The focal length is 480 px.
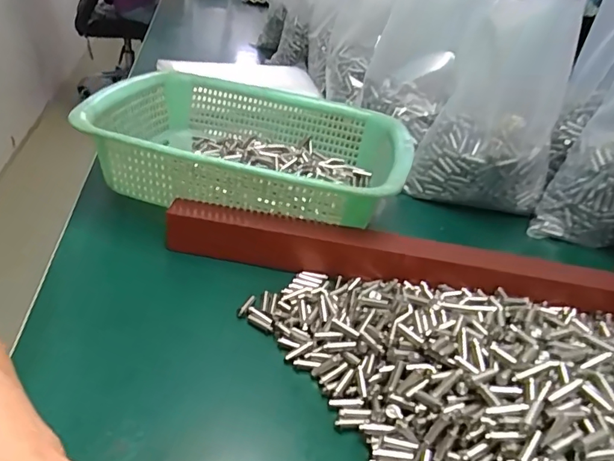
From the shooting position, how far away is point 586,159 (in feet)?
1.578

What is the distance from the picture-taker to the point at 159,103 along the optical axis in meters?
0.531

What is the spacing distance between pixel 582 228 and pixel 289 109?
1.090 ft

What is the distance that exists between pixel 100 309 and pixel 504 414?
1.104ft

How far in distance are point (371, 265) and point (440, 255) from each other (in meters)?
0.054

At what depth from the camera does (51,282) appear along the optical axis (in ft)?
1.362

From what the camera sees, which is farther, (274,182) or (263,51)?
(263,51)

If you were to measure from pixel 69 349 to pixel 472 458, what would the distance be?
0.339 metres

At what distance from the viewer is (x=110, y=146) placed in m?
0.398

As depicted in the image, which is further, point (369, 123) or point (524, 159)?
point (369, 123)

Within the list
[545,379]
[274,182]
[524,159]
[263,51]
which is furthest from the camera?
[263,51]

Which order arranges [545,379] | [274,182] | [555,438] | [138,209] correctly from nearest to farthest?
1. [555,438]
2. [545,379]
3. [274,182]
4. [138,209]

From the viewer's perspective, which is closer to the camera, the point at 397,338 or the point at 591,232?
the point at 397,338

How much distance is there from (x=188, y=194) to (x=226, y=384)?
16.9cm

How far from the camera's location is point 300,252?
39.3cm

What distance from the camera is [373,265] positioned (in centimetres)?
39.1

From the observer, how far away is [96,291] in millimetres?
423

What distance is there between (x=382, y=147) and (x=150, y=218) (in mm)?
262

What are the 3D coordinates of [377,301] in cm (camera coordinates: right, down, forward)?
(4.9, 5.0, 34.2)

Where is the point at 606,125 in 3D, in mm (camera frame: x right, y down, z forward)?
(284, -100, 469)

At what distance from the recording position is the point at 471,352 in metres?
0.291

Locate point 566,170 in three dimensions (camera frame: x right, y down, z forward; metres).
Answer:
(0.265, -0.061, 0.504)

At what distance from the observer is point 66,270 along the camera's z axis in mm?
417
